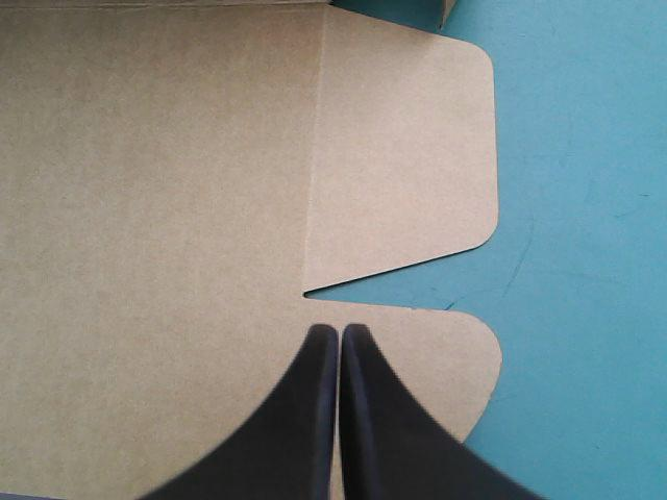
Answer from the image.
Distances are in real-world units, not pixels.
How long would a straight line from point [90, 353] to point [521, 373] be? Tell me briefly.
I'd say 20.9 centimeters.
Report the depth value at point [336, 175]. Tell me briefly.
That's 27.9 centimeters.
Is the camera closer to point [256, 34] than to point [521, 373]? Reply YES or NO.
NO
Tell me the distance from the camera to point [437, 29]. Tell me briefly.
30.2 centimeters from the camera.
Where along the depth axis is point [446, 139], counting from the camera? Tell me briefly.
Somewhere near 28.0 centimeters.
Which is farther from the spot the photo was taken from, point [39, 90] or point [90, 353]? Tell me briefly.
Probably point [39, 90].
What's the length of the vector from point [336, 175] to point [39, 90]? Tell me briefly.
approx 18.7 centimeters
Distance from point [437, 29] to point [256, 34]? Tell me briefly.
10.6 centimeters or so.
